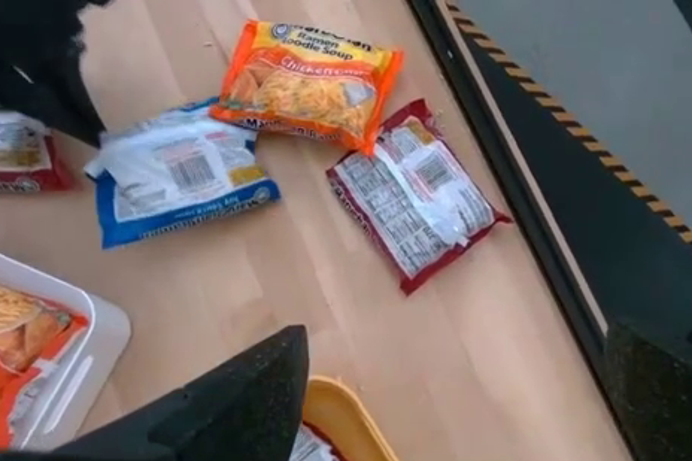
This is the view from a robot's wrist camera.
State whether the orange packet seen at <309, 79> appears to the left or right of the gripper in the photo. Left
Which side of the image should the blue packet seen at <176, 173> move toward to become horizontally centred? Right
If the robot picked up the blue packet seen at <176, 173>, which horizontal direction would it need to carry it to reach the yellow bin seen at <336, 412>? Right
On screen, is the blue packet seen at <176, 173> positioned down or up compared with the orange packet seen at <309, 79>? Down
